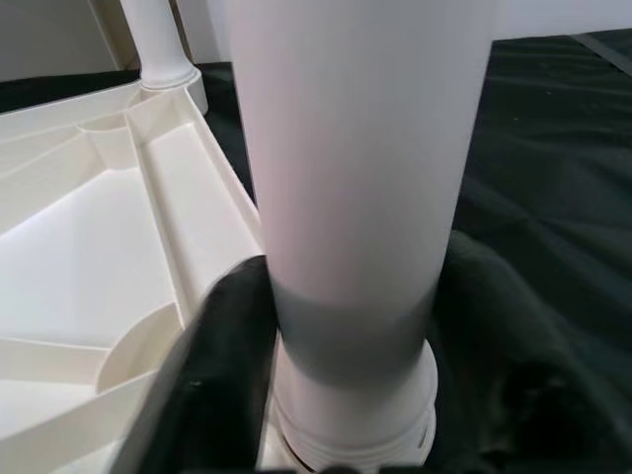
(1) Would you say pixel 189,98 or pixel 80,326 is farther from the camera?
Solution: I think pixel 189,98.
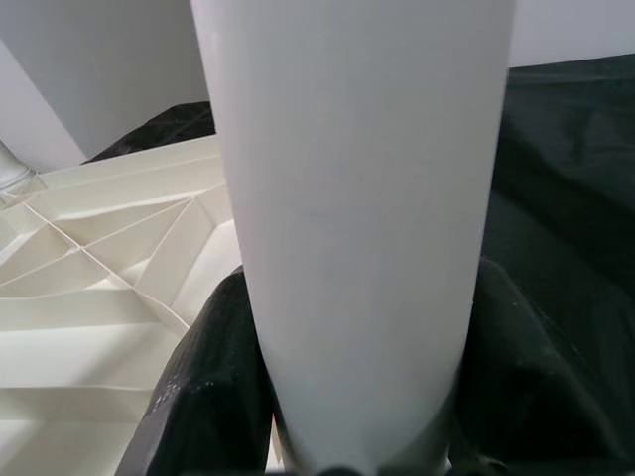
(2) Would you say pixel 199,253 or pixel 447,372 is farther from the camera?
Solution: I think pixel 199,253.
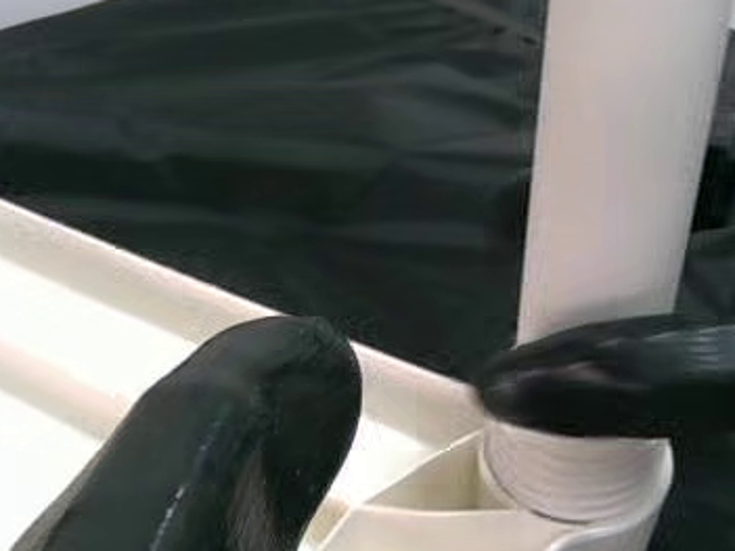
(3) Would you say pixel 269,403 or pixel 308,135 is farther from the camera?
Solution: I think pixel 308,135.
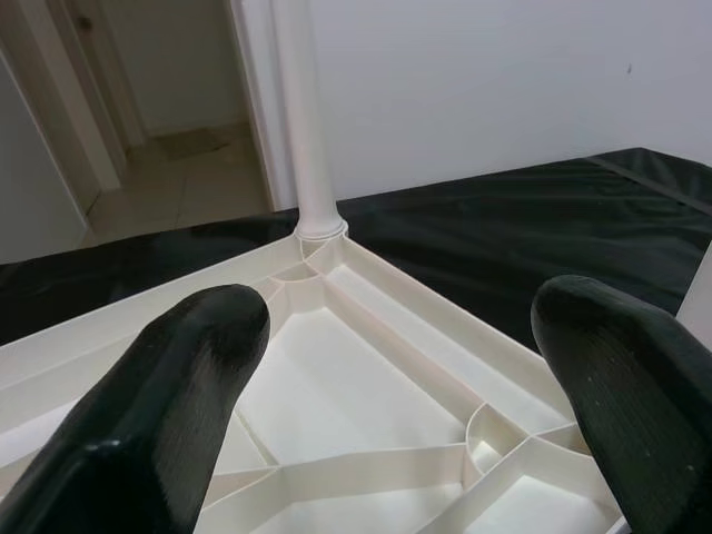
(4) Would you say pixel 363,177 or pixel 253,338 is farther from the camera?
Solution: I think pixel 363,177.
